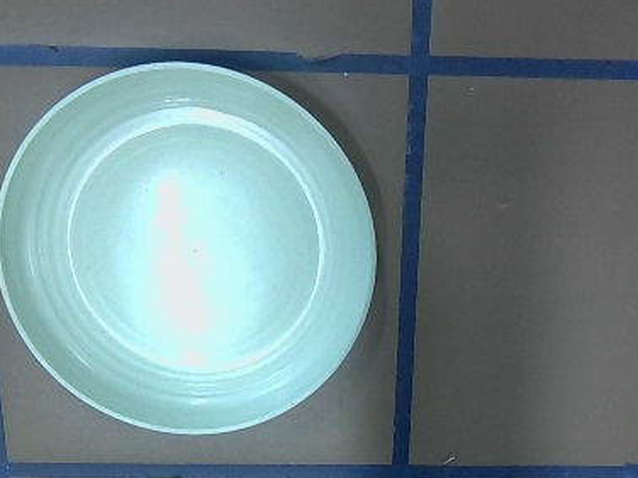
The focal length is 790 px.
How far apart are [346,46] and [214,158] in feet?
0.29

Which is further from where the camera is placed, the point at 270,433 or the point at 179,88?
the point at 270,433

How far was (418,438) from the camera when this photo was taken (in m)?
0.46

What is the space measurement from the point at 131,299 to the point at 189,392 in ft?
0.20

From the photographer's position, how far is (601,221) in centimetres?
43.1

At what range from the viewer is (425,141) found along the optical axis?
1.395ft

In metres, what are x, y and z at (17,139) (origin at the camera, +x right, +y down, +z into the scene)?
(-0.157, -0.051, 0.431)

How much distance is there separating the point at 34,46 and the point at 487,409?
316 millimetres

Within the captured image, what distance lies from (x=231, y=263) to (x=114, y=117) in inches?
3.76

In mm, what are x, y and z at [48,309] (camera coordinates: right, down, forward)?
(-145, 38, 432)

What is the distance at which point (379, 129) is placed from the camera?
424mm

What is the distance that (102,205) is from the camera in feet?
1.41

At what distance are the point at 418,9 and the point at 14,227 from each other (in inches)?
9.27

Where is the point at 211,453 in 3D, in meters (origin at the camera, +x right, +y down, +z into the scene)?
(-0.064, 0.127, 0.467)

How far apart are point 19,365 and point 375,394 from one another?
20.4cm

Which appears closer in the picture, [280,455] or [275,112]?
[275,112]

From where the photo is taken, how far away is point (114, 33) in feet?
1.37

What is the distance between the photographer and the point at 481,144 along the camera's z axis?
1.394 ft

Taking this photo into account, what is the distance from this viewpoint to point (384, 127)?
0.42m

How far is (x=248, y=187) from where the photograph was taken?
1.398ft

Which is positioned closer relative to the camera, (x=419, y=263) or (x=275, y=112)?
(x=275, y=112)
